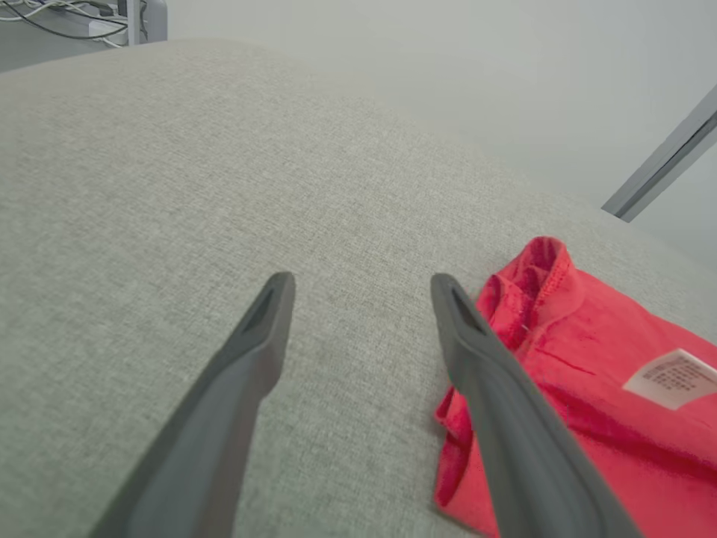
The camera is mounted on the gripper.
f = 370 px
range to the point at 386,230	21.3 cm
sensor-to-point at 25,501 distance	10.1 cm
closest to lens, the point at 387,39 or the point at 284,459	The point at 284,459
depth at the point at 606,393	15.5 cm
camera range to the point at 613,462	14.6 cm
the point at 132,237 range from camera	16.3 cm
